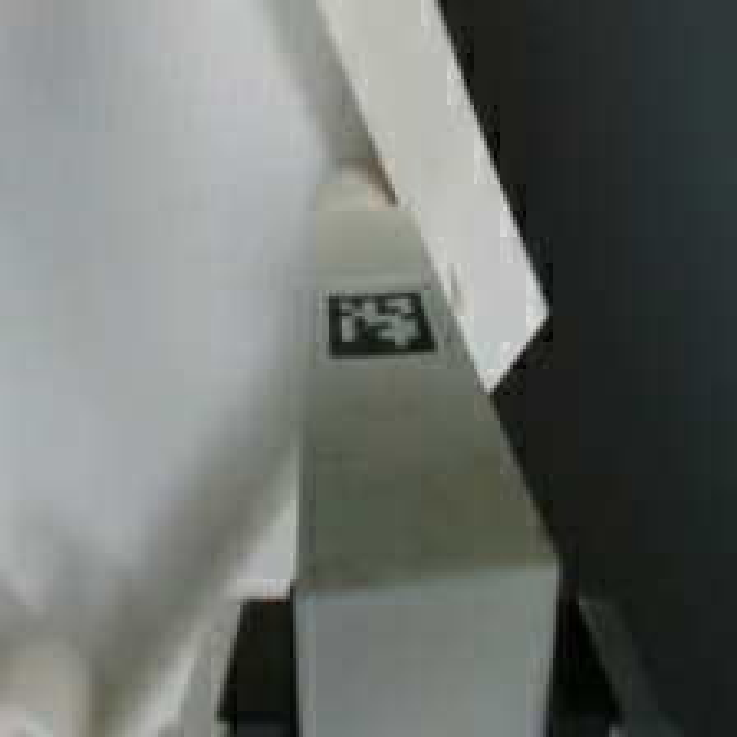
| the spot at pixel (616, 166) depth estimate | 19.4cm. |
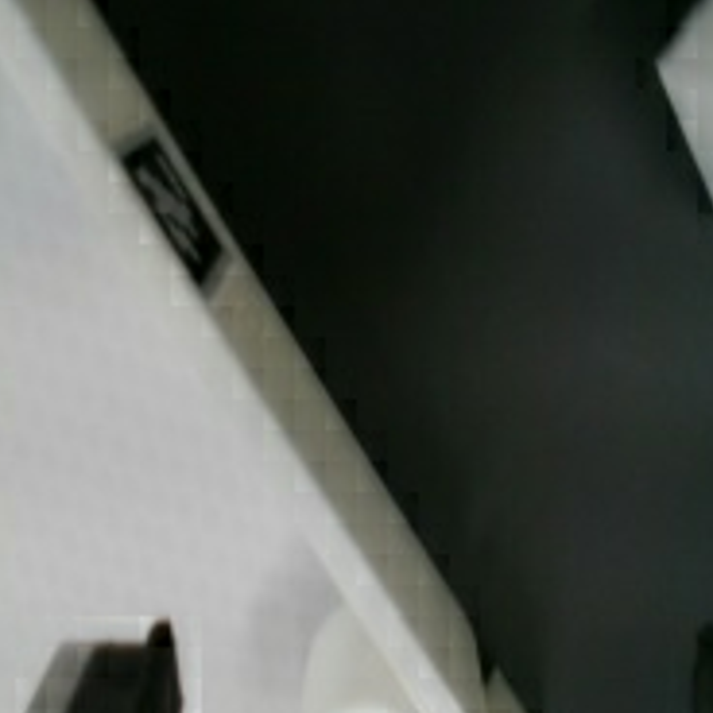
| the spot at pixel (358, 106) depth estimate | 14.0cm. |
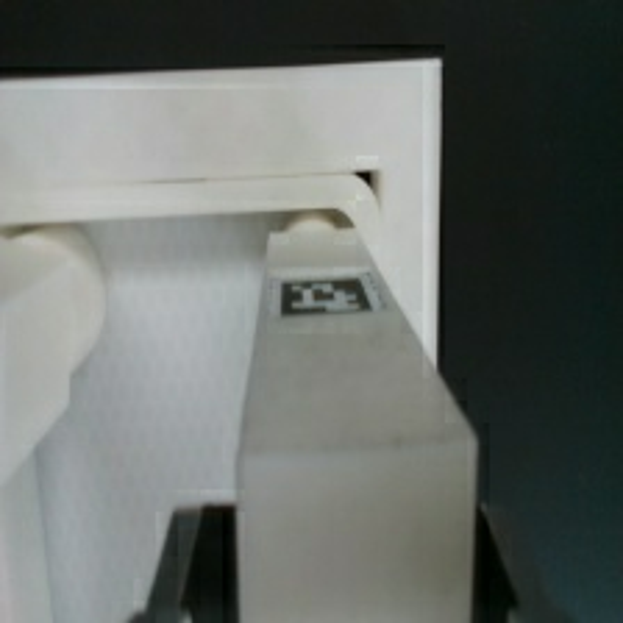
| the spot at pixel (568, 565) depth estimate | 20.7cm. |
